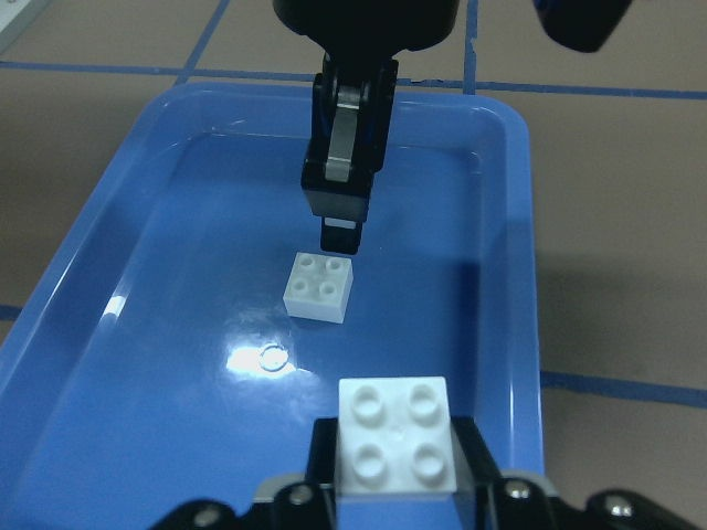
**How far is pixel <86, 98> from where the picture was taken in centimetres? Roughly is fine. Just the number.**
42

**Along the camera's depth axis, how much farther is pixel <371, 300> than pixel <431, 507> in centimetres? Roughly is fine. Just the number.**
6

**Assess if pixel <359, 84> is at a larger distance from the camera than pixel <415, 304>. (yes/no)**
No

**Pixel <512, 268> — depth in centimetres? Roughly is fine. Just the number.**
27

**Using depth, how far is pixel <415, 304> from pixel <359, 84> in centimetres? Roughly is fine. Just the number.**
14

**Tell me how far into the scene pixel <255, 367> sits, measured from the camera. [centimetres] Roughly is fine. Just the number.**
27

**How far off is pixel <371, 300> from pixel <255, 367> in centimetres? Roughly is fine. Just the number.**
7

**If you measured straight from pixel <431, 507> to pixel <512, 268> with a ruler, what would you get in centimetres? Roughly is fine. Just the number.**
12

